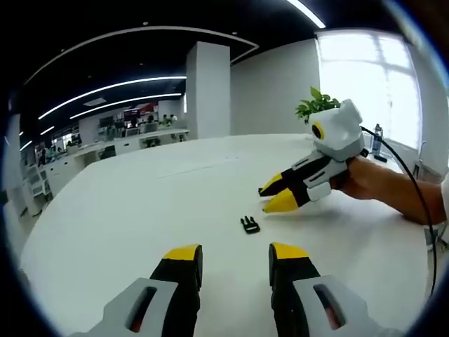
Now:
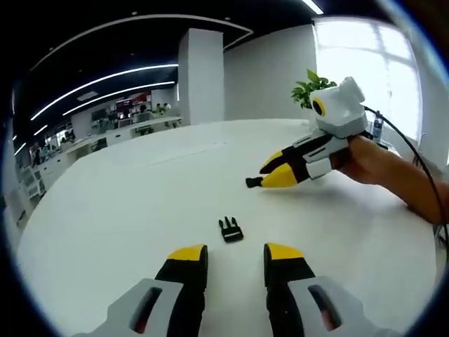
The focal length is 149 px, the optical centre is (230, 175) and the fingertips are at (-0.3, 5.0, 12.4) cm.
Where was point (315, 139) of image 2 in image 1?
[313, 161]
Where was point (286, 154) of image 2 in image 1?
[286, 177]
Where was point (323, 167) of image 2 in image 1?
[323, 191]
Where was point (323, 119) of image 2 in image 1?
[321, 142]
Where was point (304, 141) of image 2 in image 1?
[302, 163]
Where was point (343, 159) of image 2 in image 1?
[342, 181]
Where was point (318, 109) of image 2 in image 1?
[317, 132]
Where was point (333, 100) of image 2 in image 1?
[332, 124]
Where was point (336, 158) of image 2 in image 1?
[335, 181]
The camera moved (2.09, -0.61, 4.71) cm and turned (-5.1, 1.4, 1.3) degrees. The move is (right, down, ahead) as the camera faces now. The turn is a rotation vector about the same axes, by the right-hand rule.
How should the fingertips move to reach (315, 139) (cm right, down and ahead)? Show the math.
Match in image 1: (313, 161)
Lens distortion: too large to triangulate
Estimated depth ≈ 18.8 cm
Right of the camera ≈ 12.5 cm
Down from the camera ≈ -5.2 cm
Offset = (right, down, depth) - fingertips = (12.5, -5.2, 18.8) - (-0.3, 5.0, 12.4) = (12.8, -10.2, 6.4) cm
Between the fingers? no
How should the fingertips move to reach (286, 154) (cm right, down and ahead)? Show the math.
Match in image 1: (286, 177)
Lens distortion: small
With the camera's turn undone = (286, 177) rotated by (5.1, -1.4, -1.3) degrees = (282, 163)
Parallax in y = 163 - 154 = 9 px, too small to triangulate
Estimated depth ≈ 21.1 cm
Right of the camera ≈ 8.5 cm
Down from the camera ≈ -3.0 cm
Offset = (right, down, depth) - fingertips = (8.5, -3.0, 21.1) - (-0.3, 5.0, 12.4) = (8.8, -8.0, 8.7) cm
Between the fingers? no
